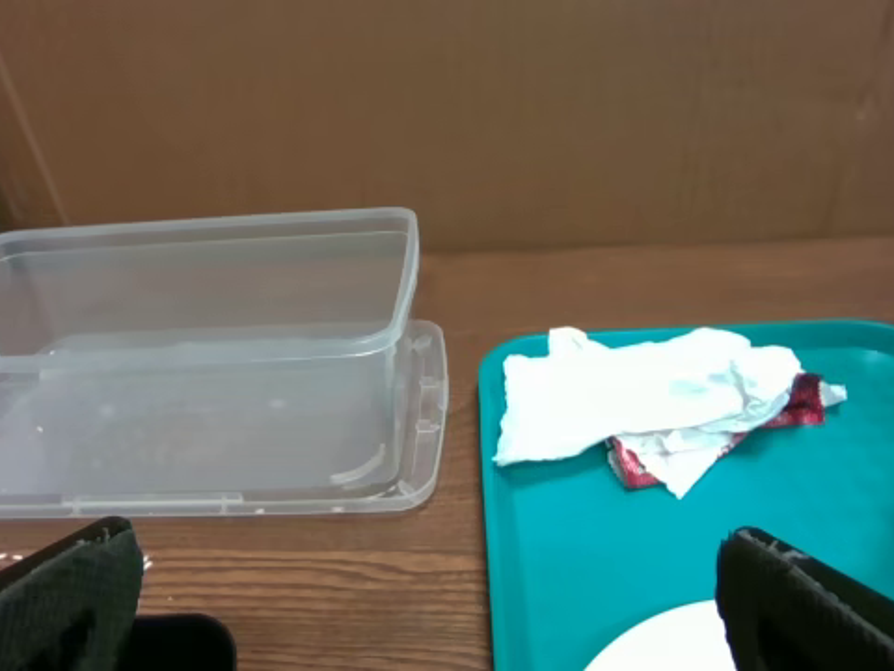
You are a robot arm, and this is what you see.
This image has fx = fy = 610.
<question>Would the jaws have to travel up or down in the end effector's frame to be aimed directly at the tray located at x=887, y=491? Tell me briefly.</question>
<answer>The gripper should go down.</answer>
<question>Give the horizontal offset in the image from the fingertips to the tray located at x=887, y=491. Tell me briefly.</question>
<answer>9.1 inches right, more or less.</answer>
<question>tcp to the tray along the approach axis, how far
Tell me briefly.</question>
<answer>6.6 inches forward.</answer>
